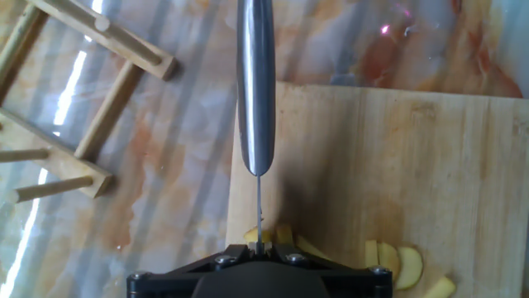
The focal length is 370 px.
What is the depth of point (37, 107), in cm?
32.1
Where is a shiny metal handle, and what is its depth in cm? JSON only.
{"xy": [256, 50], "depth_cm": 14.4}
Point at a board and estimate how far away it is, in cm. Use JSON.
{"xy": [397, 170], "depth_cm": 29.7}
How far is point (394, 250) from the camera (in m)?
0.294
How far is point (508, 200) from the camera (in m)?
0.295
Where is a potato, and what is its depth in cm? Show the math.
Location: (410, 257)
Edges: (401, 268), (421, 270)
Apparent size = √((421 - 401)² + (270 - 268)²) = 20 px
True size ≈ 1.6 cm
Distance = focal length × true size / apparent size = 370 × 1.6 / 20 = 29.6 cm
